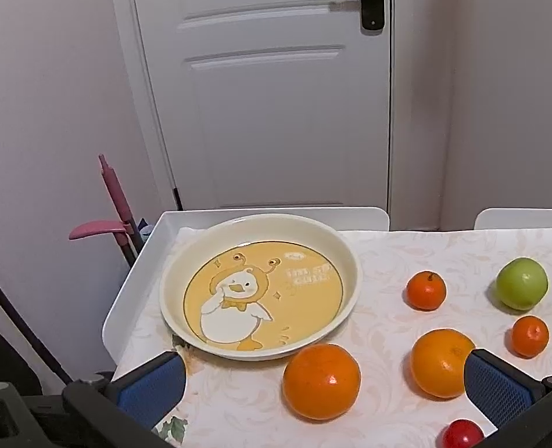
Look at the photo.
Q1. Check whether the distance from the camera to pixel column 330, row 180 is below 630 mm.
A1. No

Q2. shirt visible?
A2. No

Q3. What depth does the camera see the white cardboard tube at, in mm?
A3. No white cardboard tube in this image

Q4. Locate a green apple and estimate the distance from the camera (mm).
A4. column 521, row 284, 357 mm

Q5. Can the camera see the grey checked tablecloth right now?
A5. No

